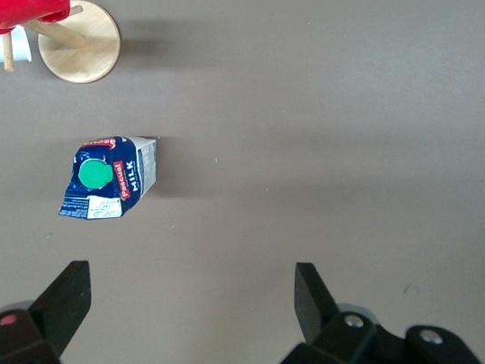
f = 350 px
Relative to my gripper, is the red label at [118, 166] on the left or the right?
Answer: Left
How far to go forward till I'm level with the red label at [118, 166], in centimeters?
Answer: ~25.4 centimeters
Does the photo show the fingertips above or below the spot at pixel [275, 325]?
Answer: Above
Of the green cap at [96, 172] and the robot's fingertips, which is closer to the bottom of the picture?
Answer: The robot's fingertips
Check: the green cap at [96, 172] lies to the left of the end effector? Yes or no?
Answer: Yes
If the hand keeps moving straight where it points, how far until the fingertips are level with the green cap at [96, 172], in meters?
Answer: ~0.215 meters
